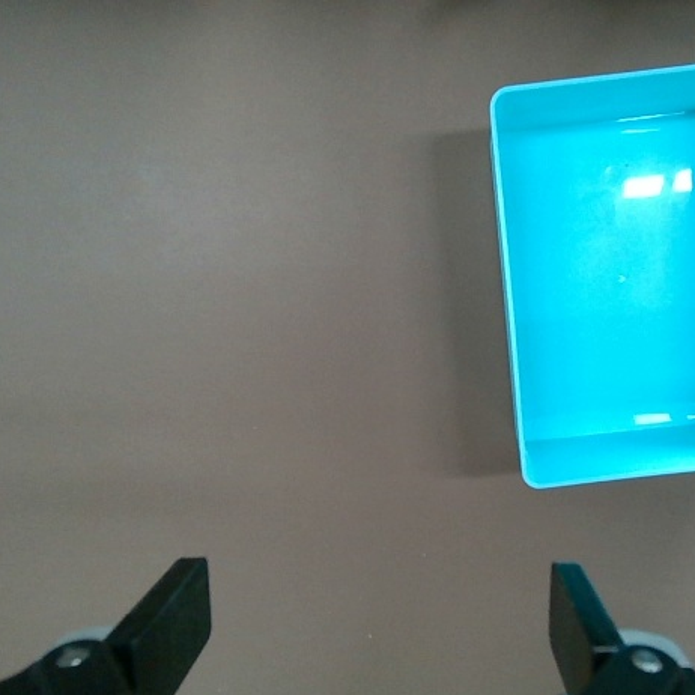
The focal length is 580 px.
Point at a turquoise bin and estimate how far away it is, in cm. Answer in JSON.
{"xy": [655, 187], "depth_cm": 54.7}
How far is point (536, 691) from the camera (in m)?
0.625
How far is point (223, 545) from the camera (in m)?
0.606
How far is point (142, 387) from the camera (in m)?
0.583
